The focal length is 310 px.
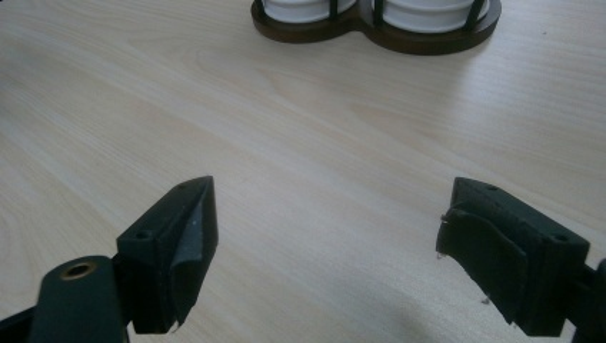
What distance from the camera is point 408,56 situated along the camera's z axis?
0.231m

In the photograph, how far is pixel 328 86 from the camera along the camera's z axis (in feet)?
0.732

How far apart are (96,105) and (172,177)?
0.386 ft

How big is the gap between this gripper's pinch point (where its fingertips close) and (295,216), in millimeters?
56

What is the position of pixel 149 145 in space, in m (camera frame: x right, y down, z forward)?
(-0.105, -0.018, 0.212)

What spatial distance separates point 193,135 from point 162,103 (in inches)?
1.97

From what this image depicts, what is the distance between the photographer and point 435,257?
0.142 metres

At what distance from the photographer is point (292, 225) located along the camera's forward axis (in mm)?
162

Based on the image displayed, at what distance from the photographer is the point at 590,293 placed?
6.1 centimetres

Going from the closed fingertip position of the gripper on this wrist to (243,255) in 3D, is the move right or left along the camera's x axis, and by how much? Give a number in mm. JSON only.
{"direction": "left", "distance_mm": 38}

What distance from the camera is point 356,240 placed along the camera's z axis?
15.2 cm

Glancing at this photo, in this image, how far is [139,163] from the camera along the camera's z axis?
20.3cm

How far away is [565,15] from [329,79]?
18.8 centimetres

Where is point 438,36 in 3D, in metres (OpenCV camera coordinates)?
(0.097, -0.097, 0.221)

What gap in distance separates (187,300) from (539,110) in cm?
21.3

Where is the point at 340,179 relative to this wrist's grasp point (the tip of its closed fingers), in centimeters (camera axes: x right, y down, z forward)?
(1.3, -0.2, 6.2)

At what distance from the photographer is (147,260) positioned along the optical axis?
6.4cm

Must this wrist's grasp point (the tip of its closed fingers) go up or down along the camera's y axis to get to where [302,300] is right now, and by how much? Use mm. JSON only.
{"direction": "down", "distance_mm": 51}

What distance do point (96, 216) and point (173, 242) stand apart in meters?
0.146

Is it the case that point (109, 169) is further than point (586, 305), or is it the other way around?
point (109, 169)

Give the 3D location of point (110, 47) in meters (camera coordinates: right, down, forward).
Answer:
(-0.188, -0.121, 0.302)

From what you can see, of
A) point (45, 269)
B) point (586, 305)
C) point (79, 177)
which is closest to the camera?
point (586, 305)

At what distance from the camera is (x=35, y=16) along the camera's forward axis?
37.2cm

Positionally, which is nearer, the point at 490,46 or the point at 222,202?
the point at 222,202

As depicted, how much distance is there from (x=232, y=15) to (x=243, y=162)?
193 mm

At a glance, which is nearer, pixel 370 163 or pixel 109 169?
pixel 370 163

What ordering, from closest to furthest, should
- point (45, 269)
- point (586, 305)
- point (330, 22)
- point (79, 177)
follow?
point (586, 305), point (45, 269), point (79, 177), point (330, 22)
